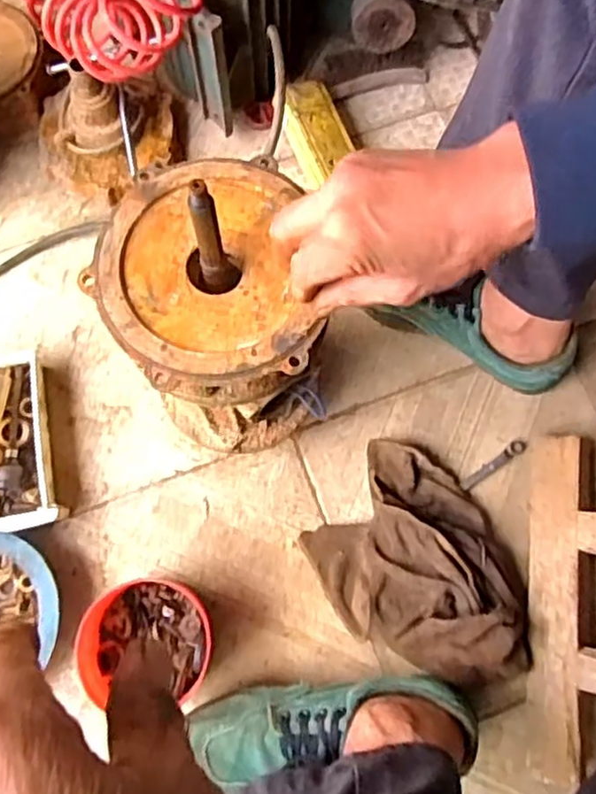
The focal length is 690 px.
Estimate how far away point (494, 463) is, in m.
0.660
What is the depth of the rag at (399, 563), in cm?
61.6
